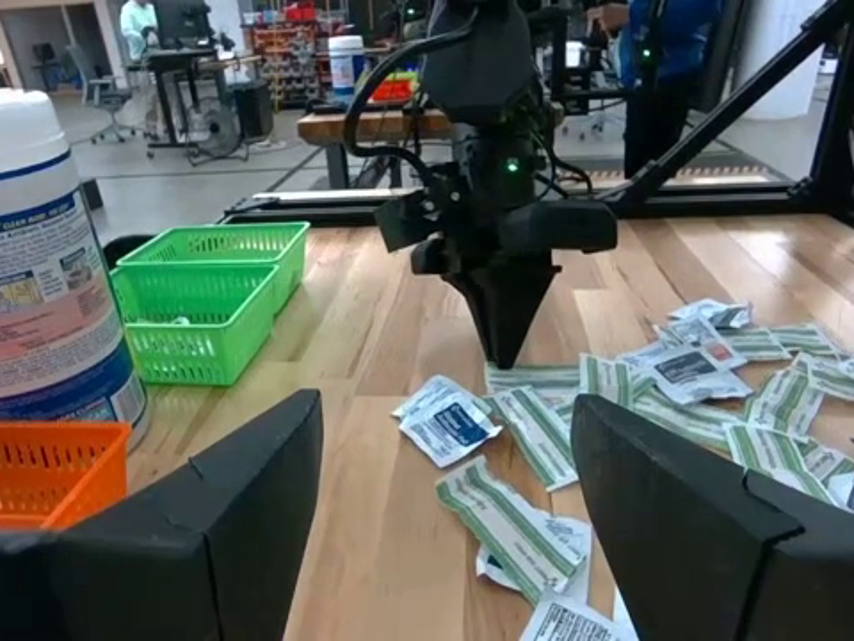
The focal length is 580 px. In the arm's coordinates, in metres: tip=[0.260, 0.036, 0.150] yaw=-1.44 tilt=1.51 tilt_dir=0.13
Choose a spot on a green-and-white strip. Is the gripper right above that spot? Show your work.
Green-and-white strip: at (495, 510)
Spot straight below the gripper: below the image
Gap right in the image ≈ 0.025 m
Gap up in the image ≈ 0.147 m
Image right, in the arm's axes = (cos(yaw), sin(yaw)) = (cos(-1.44), sin(-1.44)) = (0.130, -0.991)
Image up, in the arm's axes = (-sin(yaw), cos(yaw)) = (0.991, 0.130)
Move = gap right × image right + gap up × image up = 0.025 × (0.130, -0.991) + 0.147 × (0.991, 0.130) = (0.149, -0.006) m
Goal = tip + move = (0.260, 0.036) + (0.149, -0.006) = (0.409, 0.030) m
Length of the move = √(0.149² + (-0.006)²) = 0.149 m
Lined up (within 0.02 m)? 0.149 ≥ 0.02, so no
